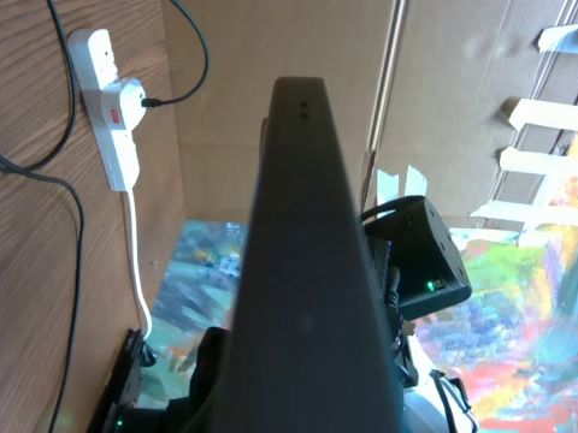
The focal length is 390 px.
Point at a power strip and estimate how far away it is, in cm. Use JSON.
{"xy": [112, 94], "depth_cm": 44.3}
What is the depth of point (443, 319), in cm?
120.1
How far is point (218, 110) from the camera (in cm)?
83.7
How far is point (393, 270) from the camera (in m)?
0.22
